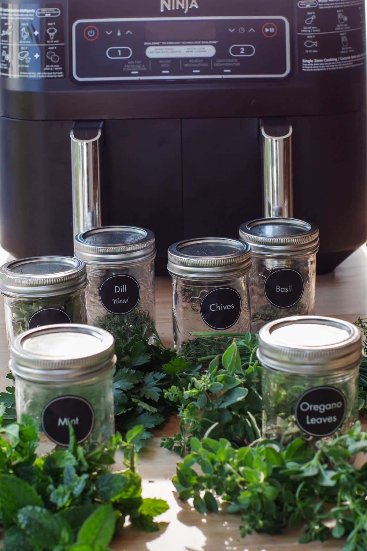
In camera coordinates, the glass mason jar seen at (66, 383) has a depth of 78 centimetres.
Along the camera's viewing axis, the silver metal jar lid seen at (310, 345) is 79 centimetres out.
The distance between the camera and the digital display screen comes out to 117 centimetres.
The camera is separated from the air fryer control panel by 117 centimetres.
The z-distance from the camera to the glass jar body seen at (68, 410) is 79 centimetres.
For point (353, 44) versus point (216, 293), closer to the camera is point (216, 293).
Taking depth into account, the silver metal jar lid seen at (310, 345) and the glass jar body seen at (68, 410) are 17 centimetres apart.
